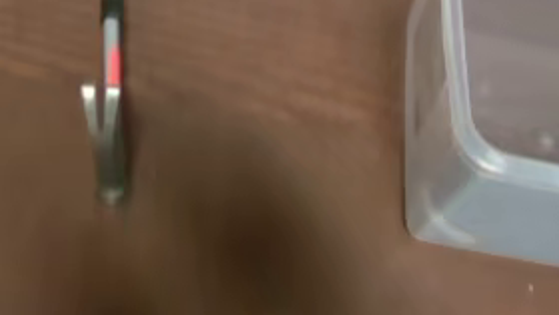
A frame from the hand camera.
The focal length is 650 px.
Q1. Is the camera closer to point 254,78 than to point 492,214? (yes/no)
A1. no

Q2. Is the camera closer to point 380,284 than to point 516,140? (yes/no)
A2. yes

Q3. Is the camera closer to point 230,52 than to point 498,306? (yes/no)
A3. no

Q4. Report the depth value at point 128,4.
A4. 38.6 cm

